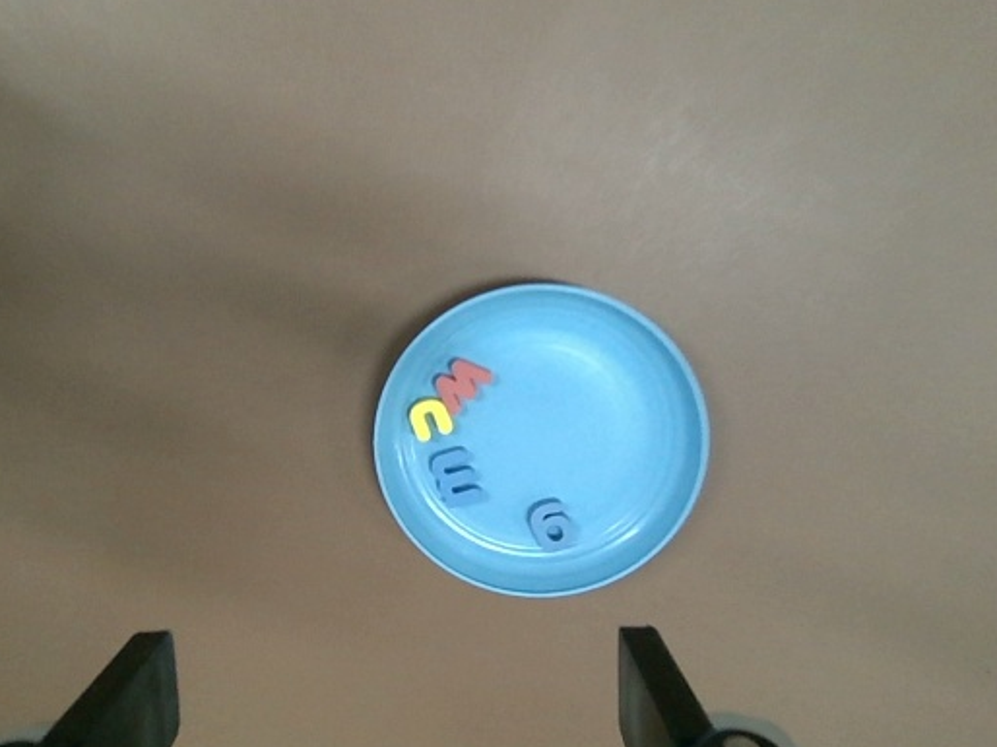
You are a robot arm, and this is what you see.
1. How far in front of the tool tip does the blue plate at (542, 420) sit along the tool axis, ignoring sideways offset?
Close to 29.8 cm.
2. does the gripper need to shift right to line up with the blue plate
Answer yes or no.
yes
